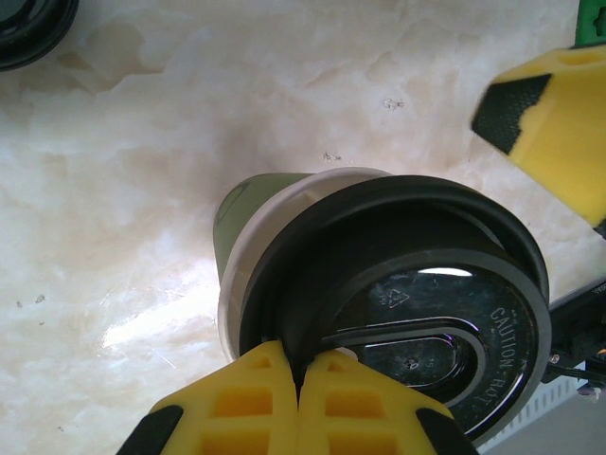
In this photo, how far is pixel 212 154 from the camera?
206 mm

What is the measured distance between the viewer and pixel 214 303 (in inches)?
8.97

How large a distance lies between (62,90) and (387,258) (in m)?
0.177

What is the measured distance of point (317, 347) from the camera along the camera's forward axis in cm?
8.2

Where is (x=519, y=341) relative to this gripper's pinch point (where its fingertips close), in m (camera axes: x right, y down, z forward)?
(0.057, -0.005, 0.003)

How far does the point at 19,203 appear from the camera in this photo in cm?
18.0

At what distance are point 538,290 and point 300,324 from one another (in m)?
0.058

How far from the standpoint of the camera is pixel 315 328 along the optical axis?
3.14 inches

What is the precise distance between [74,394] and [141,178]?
0.131 meters

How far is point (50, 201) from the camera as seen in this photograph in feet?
0.605

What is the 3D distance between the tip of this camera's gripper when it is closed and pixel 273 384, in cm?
2.3

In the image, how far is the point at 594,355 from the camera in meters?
0.378

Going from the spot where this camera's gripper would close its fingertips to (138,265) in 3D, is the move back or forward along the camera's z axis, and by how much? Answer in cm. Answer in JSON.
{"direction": "forward", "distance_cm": 11.3}

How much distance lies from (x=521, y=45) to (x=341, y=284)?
0.272 meters

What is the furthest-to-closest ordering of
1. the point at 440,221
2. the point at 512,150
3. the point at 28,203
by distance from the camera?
the point at 28,203 → the point at 512,150 → the point at 440,221

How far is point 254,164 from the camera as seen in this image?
0.215 m

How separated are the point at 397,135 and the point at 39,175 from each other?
0.204m

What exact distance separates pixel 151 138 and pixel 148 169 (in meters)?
0.016

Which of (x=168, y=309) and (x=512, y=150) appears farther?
(x=168, y=309)

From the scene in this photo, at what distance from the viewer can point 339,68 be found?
0.716 ft

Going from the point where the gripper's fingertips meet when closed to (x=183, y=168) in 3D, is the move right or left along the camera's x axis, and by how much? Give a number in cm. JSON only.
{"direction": "left", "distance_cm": 6.3}

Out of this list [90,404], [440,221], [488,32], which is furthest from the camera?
[488,32]

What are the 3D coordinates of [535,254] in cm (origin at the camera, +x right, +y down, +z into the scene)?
(6.4, 0.6, 9.9)

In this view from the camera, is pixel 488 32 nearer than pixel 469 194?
No

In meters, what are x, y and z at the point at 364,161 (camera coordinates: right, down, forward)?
(0.043, -0.044, 0.239)

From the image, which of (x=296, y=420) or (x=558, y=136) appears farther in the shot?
(x=558, y=136)

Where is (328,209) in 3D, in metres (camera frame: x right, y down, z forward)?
(0.007, -0.005, 0.088)
